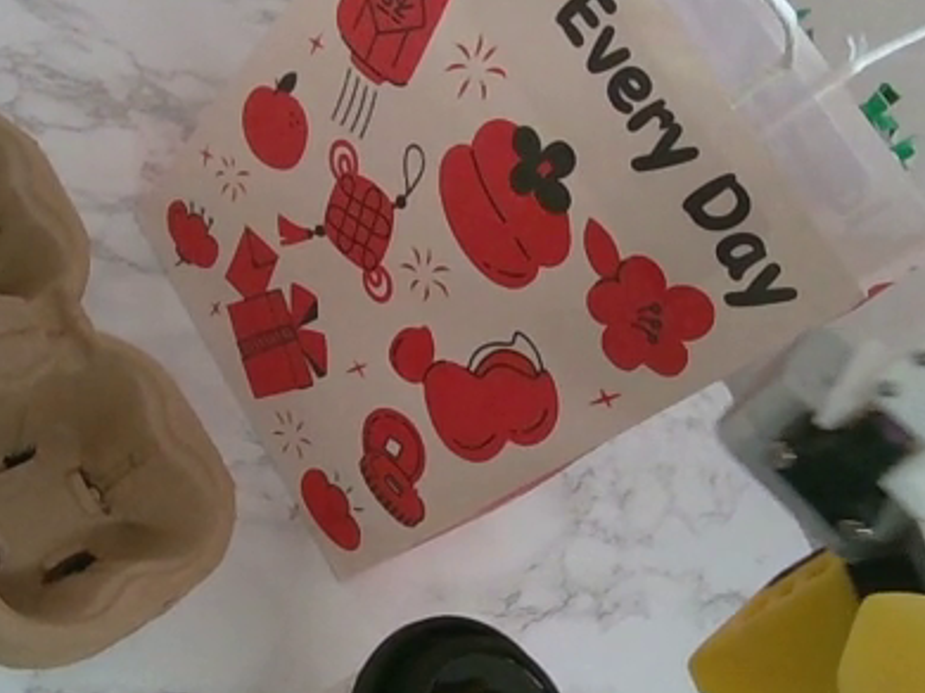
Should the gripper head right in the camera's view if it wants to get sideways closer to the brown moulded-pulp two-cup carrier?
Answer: No
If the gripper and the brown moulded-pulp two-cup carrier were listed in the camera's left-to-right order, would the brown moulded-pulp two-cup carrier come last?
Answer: No
